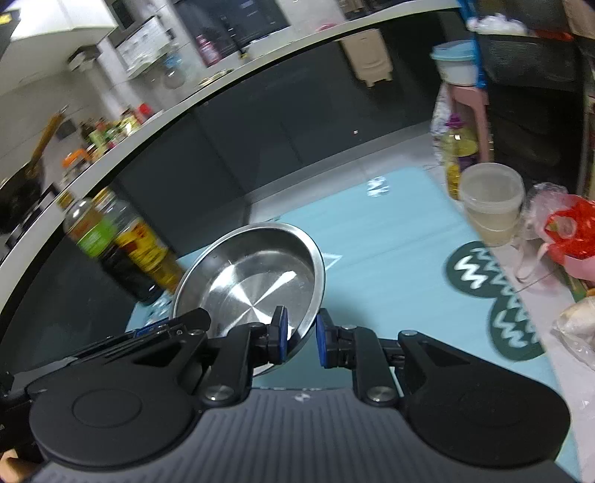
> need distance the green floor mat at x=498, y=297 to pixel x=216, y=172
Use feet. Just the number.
4.5
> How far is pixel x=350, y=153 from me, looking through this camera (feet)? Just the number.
4.9
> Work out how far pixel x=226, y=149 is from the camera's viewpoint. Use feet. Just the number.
4.7
